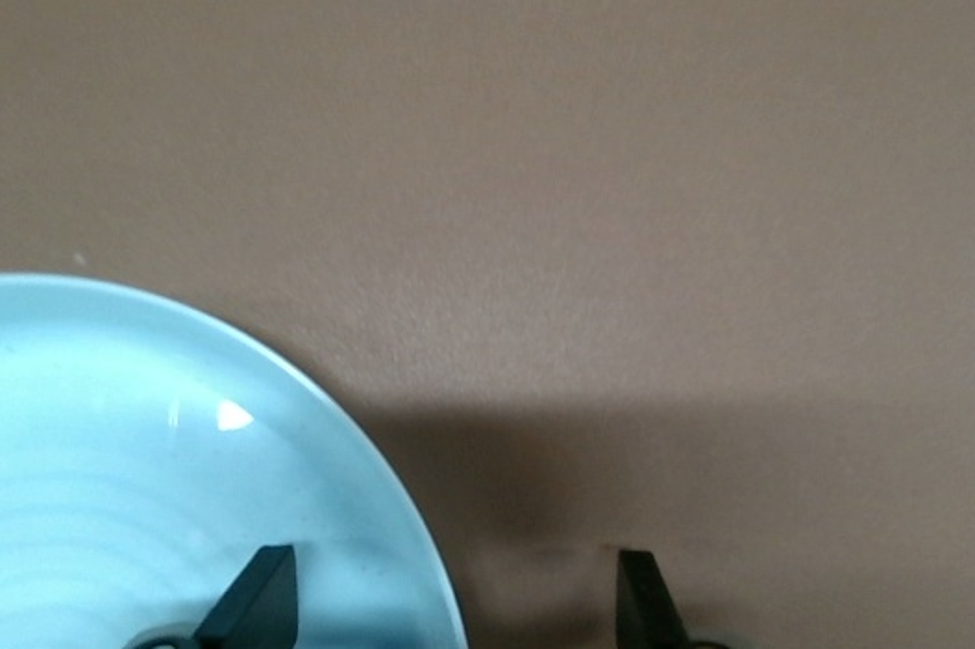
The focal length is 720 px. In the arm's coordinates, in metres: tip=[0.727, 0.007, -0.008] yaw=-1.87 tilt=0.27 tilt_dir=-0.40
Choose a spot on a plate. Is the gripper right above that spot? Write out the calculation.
Plate: pixel (100, 466)
Where the gripper would land: (462, 581)
Gap right in the image ≈ -0.078 m
Gap up in the image ≈ 0.028 m
Image right, in the arm's axes = (cos(yaw), sin(yaw)) = (cos(-1.87), sin(-1.87)) = (-0.295, -0.956)
Image up, in the arm's axes = (-sin(yaw), cos(yaw)) = (0.956, -0.295)
Move = gap right × image right + gap up × image up = -0.078 × (-0.295, -0.956) + 0.028 × (0.956, -0.295) = (0.050, 0.066) m
Goal = tip + move = (0.727, 0.007) + (0.050, 0.066) = (0.777, 0.073) m
Distance to move = √(0.050² + 0.066²) = 0.083 m
Lined up (within 0.02 m)? 0.083 ≥ 0.02, so no
